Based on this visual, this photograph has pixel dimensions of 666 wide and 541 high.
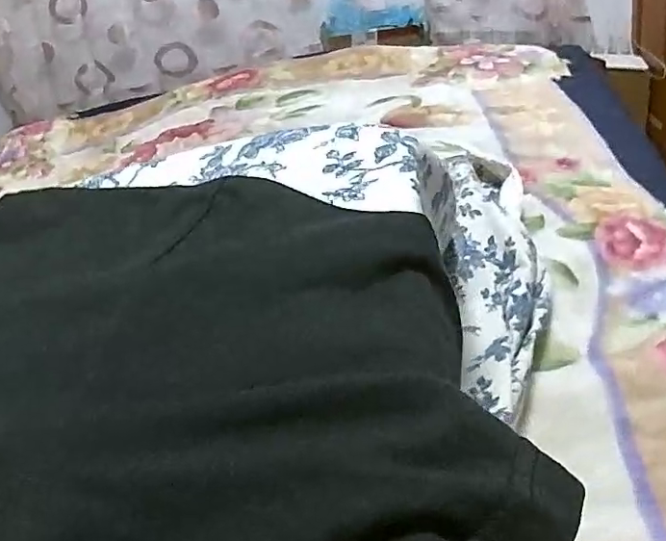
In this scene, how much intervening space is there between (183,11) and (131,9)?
179mm

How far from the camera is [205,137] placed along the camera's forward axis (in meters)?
1.165

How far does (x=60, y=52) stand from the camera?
1.881 meters

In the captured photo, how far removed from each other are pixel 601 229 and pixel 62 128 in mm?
1254

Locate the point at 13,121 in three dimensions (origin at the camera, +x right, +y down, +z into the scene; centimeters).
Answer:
(-120.8, -64.9, 203.2)

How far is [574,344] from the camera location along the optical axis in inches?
21.63

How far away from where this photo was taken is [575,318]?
57.9 centimetres

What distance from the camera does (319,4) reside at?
5.927ft

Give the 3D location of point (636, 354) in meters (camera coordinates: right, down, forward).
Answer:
(0.295, 0.069, 0.527)

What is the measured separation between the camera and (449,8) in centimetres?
176.9

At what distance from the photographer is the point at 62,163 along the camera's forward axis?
4.040 feet

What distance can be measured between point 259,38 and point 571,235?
1.485m

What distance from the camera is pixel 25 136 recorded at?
4.619 ft

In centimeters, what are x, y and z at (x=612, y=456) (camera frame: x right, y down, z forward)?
(23.3, 14.6, 44.0)

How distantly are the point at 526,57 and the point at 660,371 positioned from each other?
0.976 meters

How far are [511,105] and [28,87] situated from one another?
1736mm

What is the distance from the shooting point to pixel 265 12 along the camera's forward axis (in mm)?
1822

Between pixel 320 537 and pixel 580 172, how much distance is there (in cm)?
82.3
